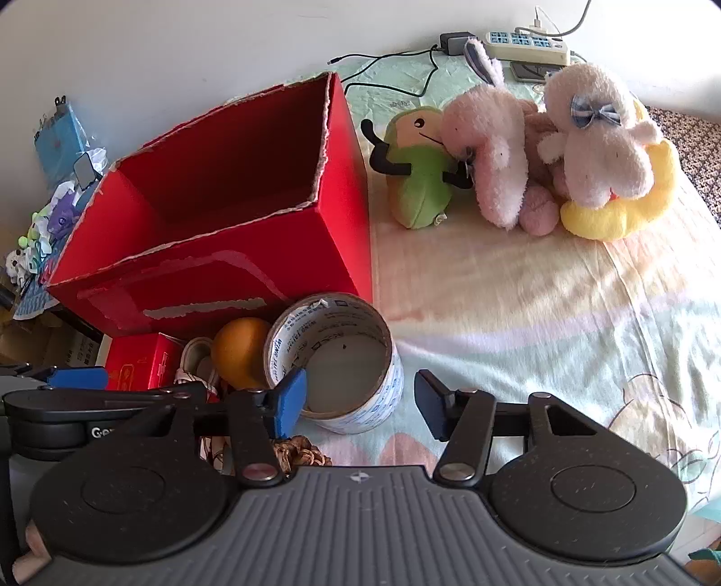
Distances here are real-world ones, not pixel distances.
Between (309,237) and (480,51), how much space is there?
0.717 feet

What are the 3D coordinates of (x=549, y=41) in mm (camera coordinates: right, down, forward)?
(353, -468, 420)

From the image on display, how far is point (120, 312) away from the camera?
24.4 cm

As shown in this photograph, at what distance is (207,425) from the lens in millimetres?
78

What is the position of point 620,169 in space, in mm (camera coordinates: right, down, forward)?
(173, -82, 163)

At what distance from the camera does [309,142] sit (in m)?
0.324

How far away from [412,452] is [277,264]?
0.496ft

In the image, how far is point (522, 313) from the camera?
237 millimetres

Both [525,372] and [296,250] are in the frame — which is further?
[525,372]

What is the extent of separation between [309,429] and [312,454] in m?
0.035

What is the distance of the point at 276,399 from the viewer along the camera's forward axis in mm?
92

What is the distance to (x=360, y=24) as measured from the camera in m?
0.513

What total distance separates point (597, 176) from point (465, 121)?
10.7cm

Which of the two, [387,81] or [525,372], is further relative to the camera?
[387,81]

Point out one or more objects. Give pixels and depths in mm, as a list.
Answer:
- gourd [238,355]: 222 mm
- tape roll [338,360]: 256 mm
- bed sheet [563,315]: 227 mm
- power strip [527,45]: 426 mm

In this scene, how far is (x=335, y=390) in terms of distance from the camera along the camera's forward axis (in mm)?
244

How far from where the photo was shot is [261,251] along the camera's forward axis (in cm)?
18.6

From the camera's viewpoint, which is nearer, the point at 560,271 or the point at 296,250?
the point at 296,250
